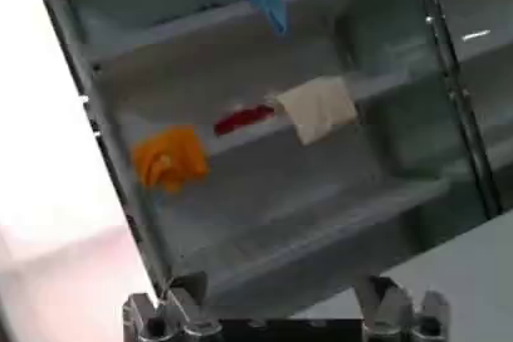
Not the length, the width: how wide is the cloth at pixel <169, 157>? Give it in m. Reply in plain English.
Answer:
The width of the cloth at pixel <169, 157> is 0.174m.
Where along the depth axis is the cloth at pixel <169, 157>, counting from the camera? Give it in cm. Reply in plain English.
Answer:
The depth of the cloth at pixel <169, 157> is 108.4cm.
